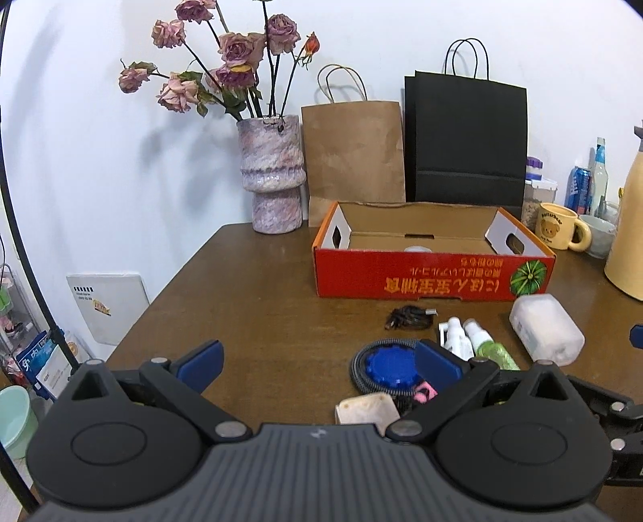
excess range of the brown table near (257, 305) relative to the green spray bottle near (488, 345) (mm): 138
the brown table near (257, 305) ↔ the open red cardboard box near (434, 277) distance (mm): 229
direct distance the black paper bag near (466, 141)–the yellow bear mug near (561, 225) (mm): 265
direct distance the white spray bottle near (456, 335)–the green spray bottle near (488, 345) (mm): 35
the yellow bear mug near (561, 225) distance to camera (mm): 462
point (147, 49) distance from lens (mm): 517
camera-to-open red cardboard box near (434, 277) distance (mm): 351
